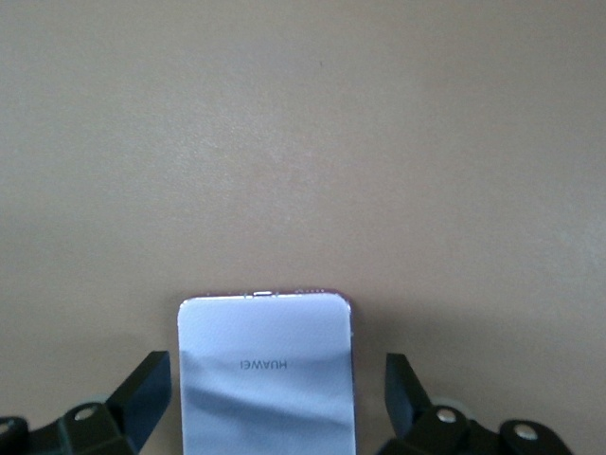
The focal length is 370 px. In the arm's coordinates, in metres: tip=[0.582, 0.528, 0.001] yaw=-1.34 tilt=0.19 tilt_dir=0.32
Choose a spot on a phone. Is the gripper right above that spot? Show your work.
Phone: at (266, 355)
Where the gripper would land: (281, 362)
Offset right in the image ≈ -0.006 m
Offset up in the image ≈ 0.005 m
Image right, in the arm's axes = (cos(yaw), sin(yaw)) = (cos(-1.34), sin(-1.34)) = (0.229, -0.973)
Image up, in the arm's axes = (-sin(yaw), cos(yaw)) = (0.973, 0.229)
Move = offset right * image right + offset up * image up = -0.006 * (0.229, -0.973) + 0.005 * (0.973, 0.229) = (0.003, 0.007) m
Target = tip + move = (0.582, 0.528) + (0.003, 0.007) = (0.585, 0.535) m
Length of the move = sqrt(0.003^2 + 0.007^2) = 0.008 m
Lined up (within 0.02 m)? 0.008 < 0.02, so yes
